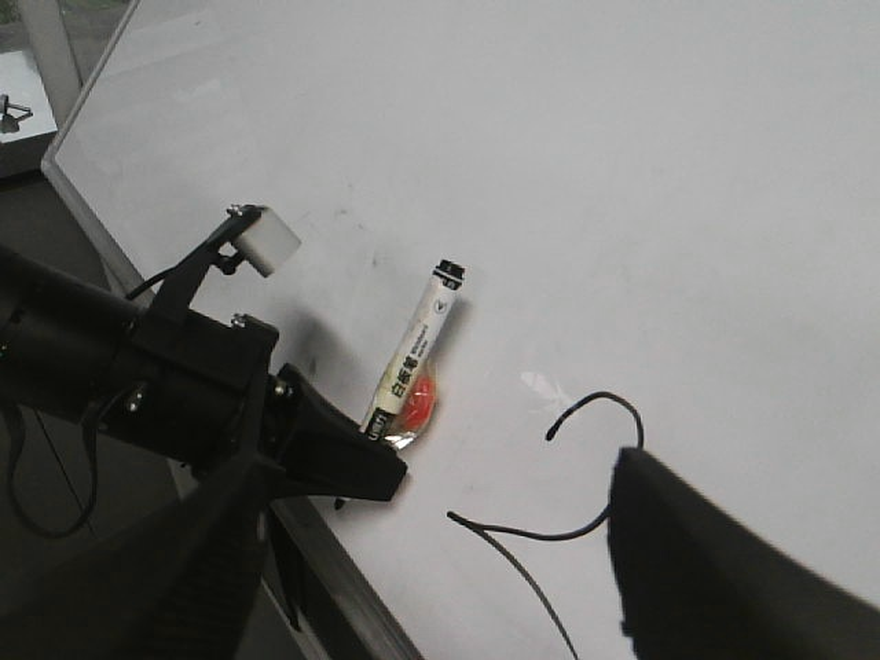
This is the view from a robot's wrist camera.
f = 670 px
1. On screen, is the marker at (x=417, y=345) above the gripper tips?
yes
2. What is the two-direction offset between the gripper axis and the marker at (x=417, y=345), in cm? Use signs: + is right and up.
(-1.1, -5.9)
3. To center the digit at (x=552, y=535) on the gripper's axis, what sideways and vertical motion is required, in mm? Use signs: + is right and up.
(47, -118)
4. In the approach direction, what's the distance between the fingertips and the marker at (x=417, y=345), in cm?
20.5
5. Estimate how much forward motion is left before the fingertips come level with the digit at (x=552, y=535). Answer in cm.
13.8
